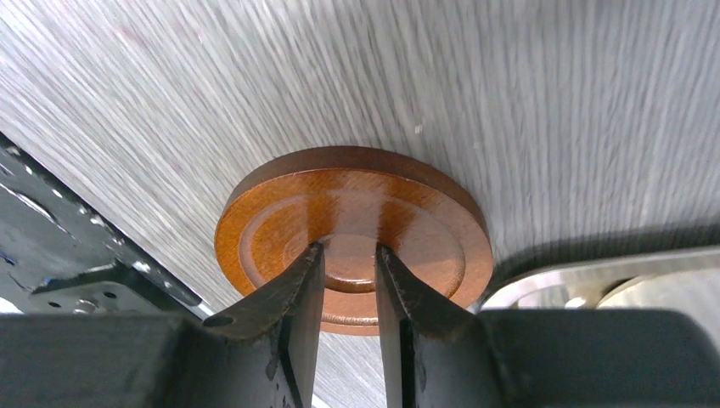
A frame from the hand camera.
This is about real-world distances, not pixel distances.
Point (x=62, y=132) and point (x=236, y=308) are 3.7 in apart.
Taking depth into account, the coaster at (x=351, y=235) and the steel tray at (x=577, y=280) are 3.6 in apart.
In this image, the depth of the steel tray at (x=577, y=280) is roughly 5.7 in.
